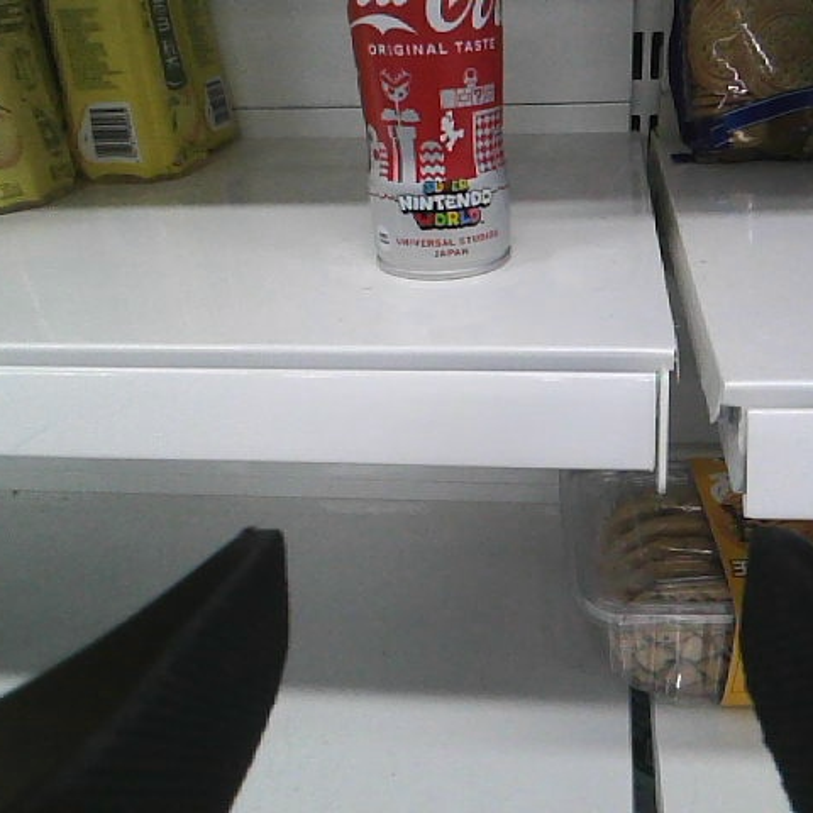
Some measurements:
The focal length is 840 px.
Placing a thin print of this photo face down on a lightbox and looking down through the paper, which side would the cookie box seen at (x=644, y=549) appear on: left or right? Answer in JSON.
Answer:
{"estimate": "left"}
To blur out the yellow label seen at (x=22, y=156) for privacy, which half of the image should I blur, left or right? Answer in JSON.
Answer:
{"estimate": "left"}
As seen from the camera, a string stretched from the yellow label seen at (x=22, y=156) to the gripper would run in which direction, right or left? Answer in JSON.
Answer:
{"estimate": "right"}
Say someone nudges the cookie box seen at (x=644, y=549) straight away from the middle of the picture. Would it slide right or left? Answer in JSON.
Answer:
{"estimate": "right"}
